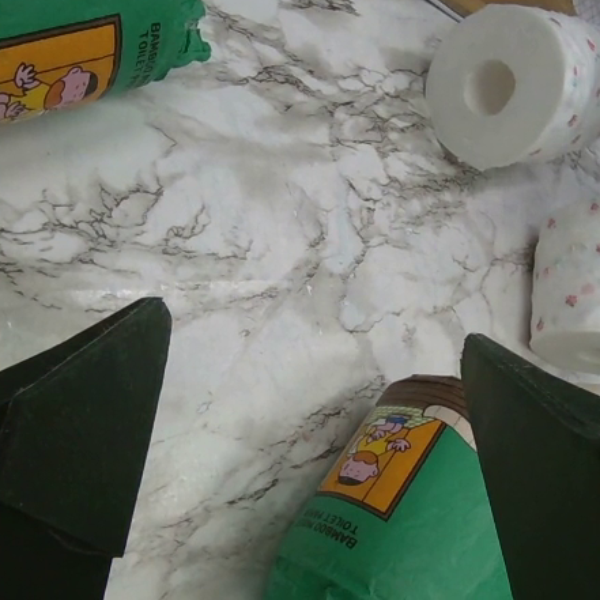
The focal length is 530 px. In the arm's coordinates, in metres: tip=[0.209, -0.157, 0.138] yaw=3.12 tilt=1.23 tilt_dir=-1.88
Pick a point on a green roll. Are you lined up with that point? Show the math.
Green roll: at (8, 34)
Going straight down, the gripper lands at: (144, 375)
Error right in the picture ≈ -0.080 m
Error up in the picture ≈ 0.090 m
Picture right, in the arm's axes = (cos(yaw), sin(yaw)) = (cos(3.12), sin(3.12)) = (-1.000, 0.022)
Picture up, in the arm's axes = (-sin(yaw), cos(yaw)) = (-0.022, -1.000)
Move = error right × picture right + error up × picture up = -0.080 × (-1.000, 0.022) + 0.090 × (-0.022, -1.000) = (0.078, -0.092) m
Target = tip + move = (0.209, -0.157) + (0.078, -0.092) = (0.287, -0.249) m
Distance to move = √(0.078² + (-0.092)²) = 0.121 m
Lined up (within 0.02 m)? 0.121 ≥ 0.02, so no
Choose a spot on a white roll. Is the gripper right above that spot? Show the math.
White roll: at (525, 82)
Going straight down, the gripper lands at: (144, 375)
Error right in the picture ≈ 0.209 m
Error up in the picture ≈ 0.200 m
Picture right, in the arm's axes = (cos(yaw), sin(yaw)) = (cos(3.12), sin(3.12)) = (-1.000, 0.022)
Picture up, in the arm's axes = (-sin(yaw), cos(yaw)) = (-0.022, -1.000)
Move = error right × picture right + error up × picture up = 0.209 × (-1.000, 0.022) + 0.200 × (-0.022, -1.000) = (-0.213, -0.195) m
Target = tip + move = (0.209, -0.157) + (-0.213, -0.195) = (-0.004, -0.352) m
Distance to move = √((-0.213)² + (-0.195)²) = 0.289 m
Lined up (within 0.02 m)? 0.289 ≥ 0.02, so no
